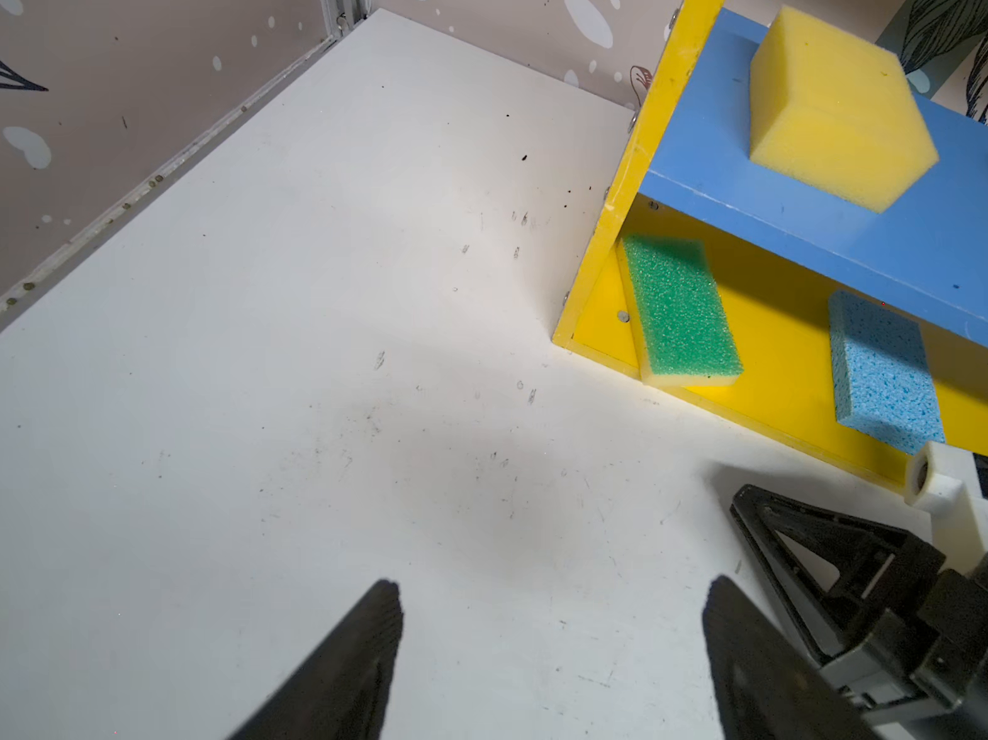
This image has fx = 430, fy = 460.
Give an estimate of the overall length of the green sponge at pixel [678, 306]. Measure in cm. About 11.5 cm, I think.
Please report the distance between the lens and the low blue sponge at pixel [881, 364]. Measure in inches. Approximately 12.9 in.
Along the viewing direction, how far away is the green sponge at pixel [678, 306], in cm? Around 30.3 cm.
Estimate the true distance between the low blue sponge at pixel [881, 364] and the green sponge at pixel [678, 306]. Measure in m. Straight line: 0.172 m.
